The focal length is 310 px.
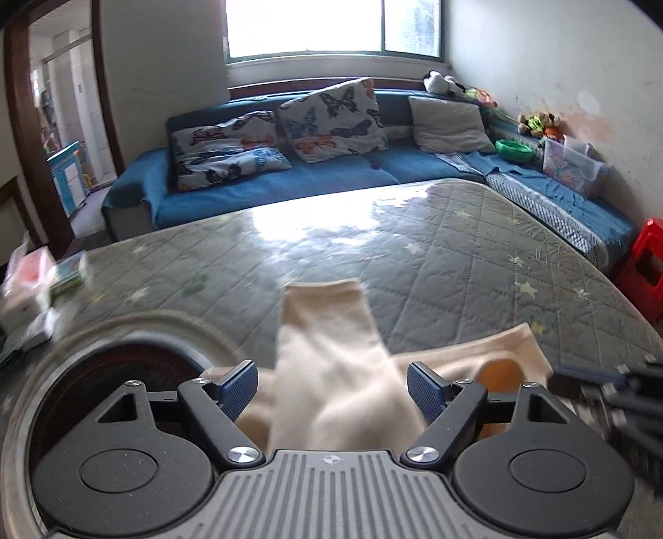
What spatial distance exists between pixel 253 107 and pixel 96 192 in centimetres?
249.7

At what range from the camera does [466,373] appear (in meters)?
0.200

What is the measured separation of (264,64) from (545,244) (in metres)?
2.483

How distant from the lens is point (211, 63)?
1384 mm

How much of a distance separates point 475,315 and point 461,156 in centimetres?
180.6

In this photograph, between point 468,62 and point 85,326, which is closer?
point 85,326

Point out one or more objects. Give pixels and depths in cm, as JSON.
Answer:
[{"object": "cream garment", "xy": [331, 373], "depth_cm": 21.5}]

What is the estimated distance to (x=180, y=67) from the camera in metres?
1.319

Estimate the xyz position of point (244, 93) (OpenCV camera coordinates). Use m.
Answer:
(-0.617, -1.374, 1.745)

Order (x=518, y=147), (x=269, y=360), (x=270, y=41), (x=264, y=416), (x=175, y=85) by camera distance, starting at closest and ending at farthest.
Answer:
(x=264, y=416)
(x=269, y=360)
(x=175, y=85)
(x=518, y=147)
(x=270, y=41)

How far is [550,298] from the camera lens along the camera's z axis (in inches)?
11.32

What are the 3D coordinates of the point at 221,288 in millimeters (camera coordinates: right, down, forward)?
(-119, -4, 313)

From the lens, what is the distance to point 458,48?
2.054m

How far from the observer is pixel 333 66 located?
207.8cm

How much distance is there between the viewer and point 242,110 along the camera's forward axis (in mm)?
1533

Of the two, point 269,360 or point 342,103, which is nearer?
point 269,360

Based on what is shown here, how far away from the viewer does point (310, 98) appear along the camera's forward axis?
154.0 cm

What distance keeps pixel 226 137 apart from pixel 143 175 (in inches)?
22.76
